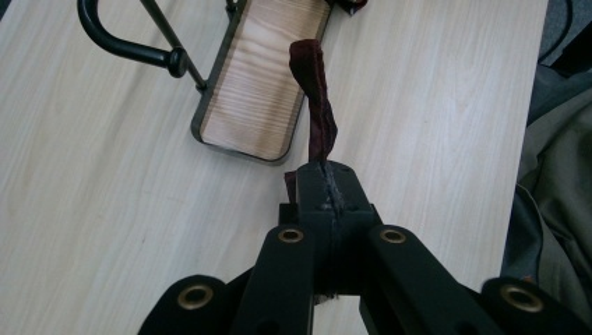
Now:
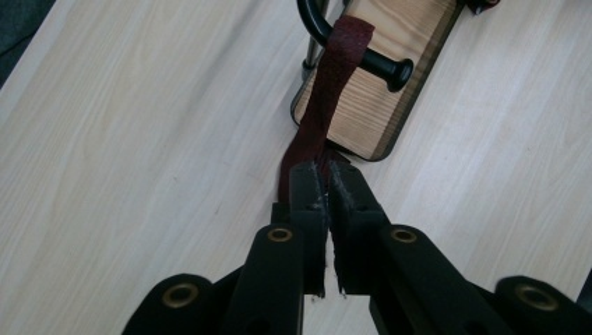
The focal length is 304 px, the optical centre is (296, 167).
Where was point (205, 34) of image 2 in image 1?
[112, 79]
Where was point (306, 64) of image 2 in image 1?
[199, 87]
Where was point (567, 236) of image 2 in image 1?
[481, 195]
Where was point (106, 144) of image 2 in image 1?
[30, 197]
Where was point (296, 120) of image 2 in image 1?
[203, 139]
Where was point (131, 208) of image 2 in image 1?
[61, 253]
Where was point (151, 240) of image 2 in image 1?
[83, 281]
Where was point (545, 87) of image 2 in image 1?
[427, 64]
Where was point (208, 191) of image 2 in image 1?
[133, 222]
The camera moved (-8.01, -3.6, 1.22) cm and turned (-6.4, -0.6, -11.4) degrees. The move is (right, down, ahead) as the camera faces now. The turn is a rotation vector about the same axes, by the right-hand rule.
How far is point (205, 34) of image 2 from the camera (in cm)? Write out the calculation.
Match in image 1: (112, 79)
Lens distortion: small
Corrected for the turn = (112, 79) rotated by (6.4, 0.6, 11.4) degrees = (133, 5)
Shift in x = 133 - 205 = -72 px
Pixels from centre = 133 - 296 = -163 px
Depth = (focal length * move right - pixels from centre * move ahead) / shift = (304 * (-8.01) - (-163) * 1.22) / (-72) = (-2435.04 - (-198.86)) / (-72) = -2236.18 / (-72) = 31.1 cm
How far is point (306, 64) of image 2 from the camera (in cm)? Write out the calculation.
Match in image 1: (199, 87)
Lens distortion: small
Corrected for the turn = (199, 87) rotated by (6.4, 0.6, 11.4) degrees = (220, 32)
Shift in x = 220 - 306 = -86 px
Pixels from centre = 220 - 296 = -76 px
Depth = (focal length * move right - pixels from centre * move ahead) / shift = (304 * (-8.01) - (-76) * 1.22) / (-86) = (-2435.04 - (-92.72)) / (-86) = -2342.32 / (-86) = 27.2 cm
